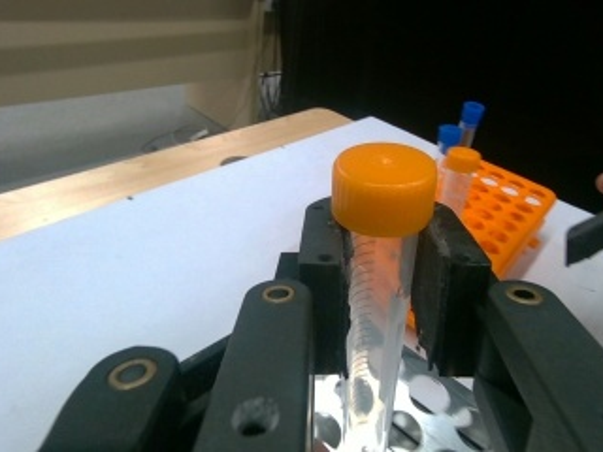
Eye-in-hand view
The photo places the orange-capped tube @ [460, 161] at a depth of 25.0 centimeters.
The surface at [76, 161] appears at a camera distance of 170.7 centimeters.
The camera's distance to the surface at [247, 87] is greater than its distance to the cap @ [385, 189] by 178.6 centimeters.
The orange rack @ [509, 202] appears at a camera distance of 37.3 centimeters.
